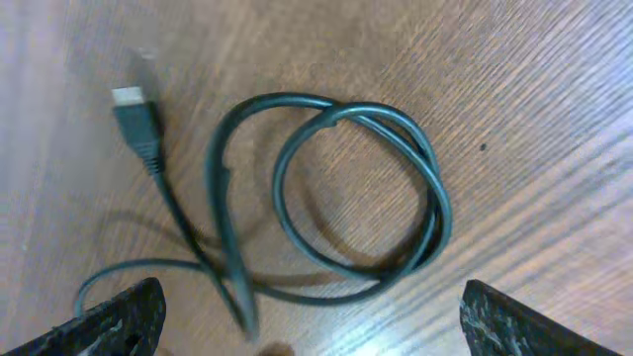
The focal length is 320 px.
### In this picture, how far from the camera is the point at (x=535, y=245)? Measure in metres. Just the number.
0.141

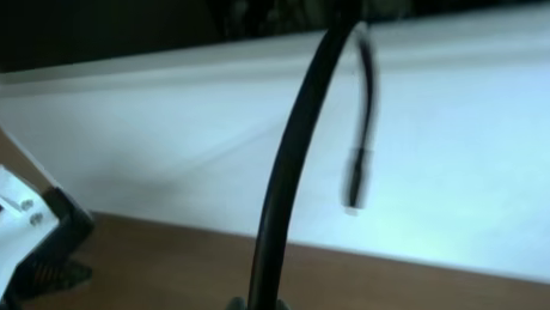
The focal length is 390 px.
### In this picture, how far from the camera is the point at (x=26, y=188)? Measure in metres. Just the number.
0.247

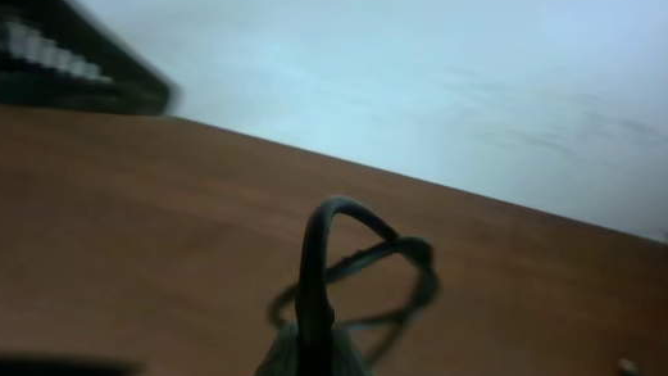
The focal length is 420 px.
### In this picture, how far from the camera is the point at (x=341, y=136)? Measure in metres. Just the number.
0.585

